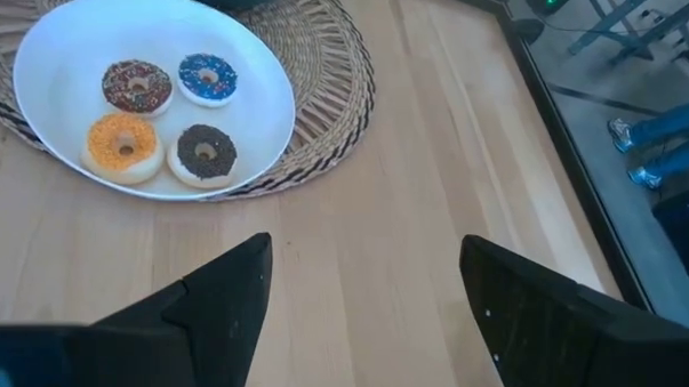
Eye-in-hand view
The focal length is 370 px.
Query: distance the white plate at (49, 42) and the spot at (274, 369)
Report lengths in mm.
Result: Approx. 287 mm.
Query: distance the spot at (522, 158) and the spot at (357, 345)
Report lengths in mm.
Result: Approx. 359 mm.
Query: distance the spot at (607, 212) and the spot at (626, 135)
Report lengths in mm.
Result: Approx. 2898 mm.
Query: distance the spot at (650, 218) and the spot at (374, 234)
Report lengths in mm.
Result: Approx. 2977 mm.
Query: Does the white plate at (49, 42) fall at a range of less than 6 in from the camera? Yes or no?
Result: No.
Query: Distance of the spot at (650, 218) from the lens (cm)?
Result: Approx. 251.9 cm.
